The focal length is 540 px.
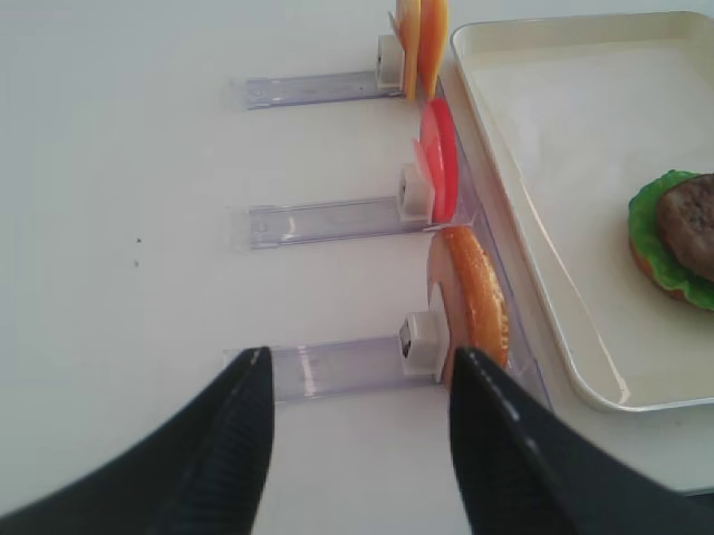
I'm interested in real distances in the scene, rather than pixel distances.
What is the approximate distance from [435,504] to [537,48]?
0.417m

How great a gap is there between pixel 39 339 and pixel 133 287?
0.061m

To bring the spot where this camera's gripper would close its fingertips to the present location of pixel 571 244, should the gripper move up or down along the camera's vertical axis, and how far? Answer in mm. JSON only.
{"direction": "up", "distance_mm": 27}

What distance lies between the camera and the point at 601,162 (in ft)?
1.419

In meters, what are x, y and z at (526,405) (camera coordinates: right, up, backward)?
(0.028, -0.027, -0.091)

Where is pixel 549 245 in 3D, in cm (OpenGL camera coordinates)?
(13.4, -0.1, -38.6)

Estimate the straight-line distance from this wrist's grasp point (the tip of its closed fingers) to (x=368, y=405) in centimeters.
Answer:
20.7

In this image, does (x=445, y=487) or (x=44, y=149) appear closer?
(x=445, y=487)

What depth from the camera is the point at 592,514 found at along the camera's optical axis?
0.061 metres

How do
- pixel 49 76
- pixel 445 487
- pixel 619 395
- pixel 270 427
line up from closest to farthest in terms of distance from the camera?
pixel 270 427
pixel 445 487
pixel 619 395
pixel 49 76

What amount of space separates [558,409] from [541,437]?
0.858 ft

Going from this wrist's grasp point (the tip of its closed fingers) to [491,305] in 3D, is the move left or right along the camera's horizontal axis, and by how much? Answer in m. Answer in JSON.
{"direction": "right", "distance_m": 0.059}

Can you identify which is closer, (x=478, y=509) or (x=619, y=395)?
(x=478, y=509)

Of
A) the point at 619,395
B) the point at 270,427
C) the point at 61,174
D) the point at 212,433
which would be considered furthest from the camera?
the point at 61,174

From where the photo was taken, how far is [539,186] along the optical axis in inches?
16.43

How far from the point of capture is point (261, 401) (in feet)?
0.349

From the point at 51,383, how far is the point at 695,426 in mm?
372

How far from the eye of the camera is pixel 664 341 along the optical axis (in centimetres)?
34.3

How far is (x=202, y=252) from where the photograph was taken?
381 millimetres

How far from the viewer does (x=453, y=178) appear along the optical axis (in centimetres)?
34.6

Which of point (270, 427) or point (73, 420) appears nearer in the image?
point (270, 427)

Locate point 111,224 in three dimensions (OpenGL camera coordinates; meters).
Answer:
(-0.178, 0.014, -0.395)

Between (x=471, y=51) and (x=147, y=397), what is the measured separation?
0.403 meters

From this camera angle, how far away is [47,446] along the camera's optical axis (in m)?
0.303

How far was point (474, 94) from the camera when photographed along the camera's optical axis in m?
0.456

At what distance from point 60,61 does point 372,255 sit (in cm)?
35.6

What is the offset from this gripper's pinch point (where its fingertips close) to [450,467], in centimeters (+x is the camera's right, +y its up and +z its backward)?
(4.9, -9.3, -17.7)
